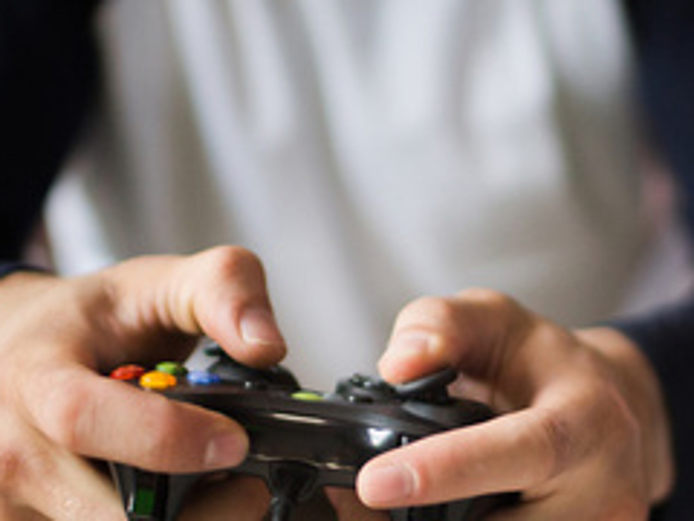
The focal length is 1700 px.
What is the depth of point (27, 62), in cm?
96.2
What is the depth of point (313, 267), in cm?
99.6
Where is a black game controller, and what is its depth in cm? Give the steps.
Location: (310, 438)
Edge pixels: (111, 377), (501, 499)
Size in pixels = √((501 − 111)² + (499 − 377)²) = 409 px
Real size ≈ 14.4 cm
Distance from the camera = focal length × real size / size in pixels = 1700 × 14.4 / 409 = 59.9 cm
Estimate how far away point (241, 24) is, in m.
1.048
